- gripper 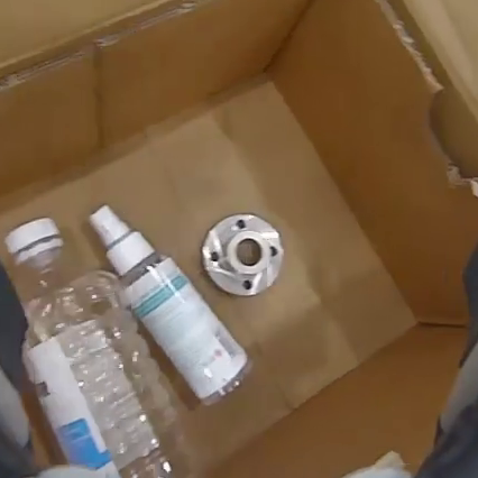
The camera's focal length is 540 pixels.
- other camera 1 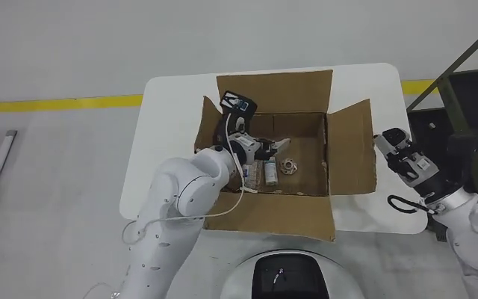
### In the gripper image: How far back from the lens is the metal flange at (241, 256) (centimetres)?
36.6

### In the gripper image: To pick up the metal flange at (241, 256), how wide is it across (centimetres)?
5.7

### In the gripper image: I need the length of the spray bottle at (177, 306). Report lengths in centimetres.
13.9

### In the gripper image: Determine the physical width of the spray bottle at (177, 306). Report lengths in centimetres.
3.8

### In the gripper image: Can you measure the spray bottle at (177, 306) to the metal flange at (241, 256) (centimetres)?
6.4

